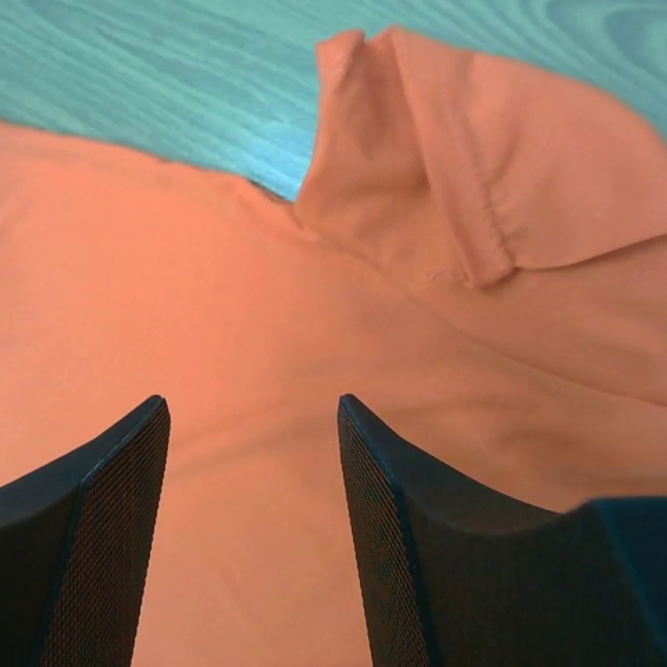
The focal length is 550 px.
Along where the gripper points, the separation between its tips and the sleeve at (491,167) is 3.4 in.
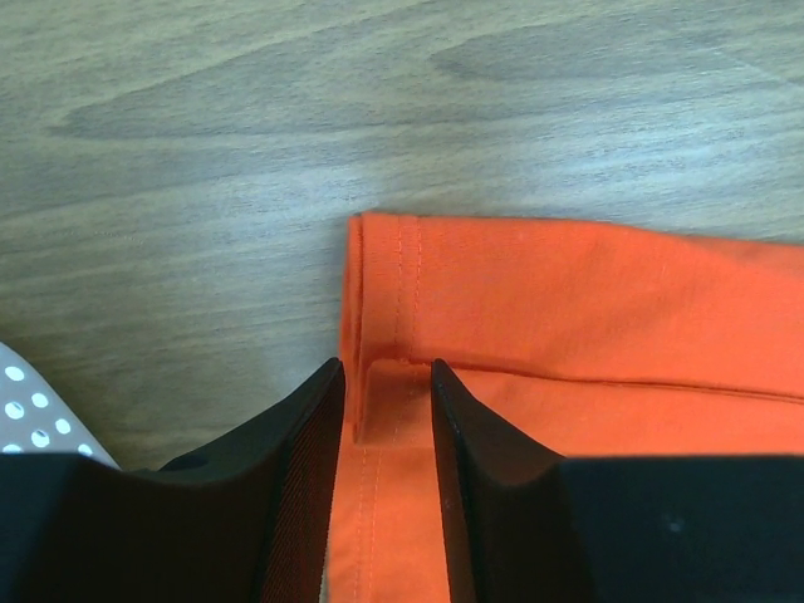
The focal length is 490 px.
Along where the gripper points, the separation between its tips and the shirt at (564,289) is 1.0 in.
